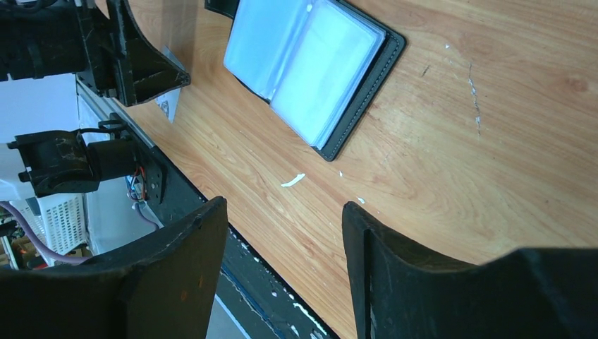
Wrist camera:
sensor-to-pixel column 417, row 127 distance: 7.7 inches
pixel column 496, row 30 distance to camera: 6.2 inches
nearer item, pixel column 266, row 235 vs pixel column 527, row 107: Pixel column 527, row 107
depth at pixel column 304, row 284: 11.9 inches
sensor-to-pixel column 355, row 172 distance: 9.2 inches
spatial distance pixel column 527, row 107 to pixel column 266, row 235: 9.8 inches
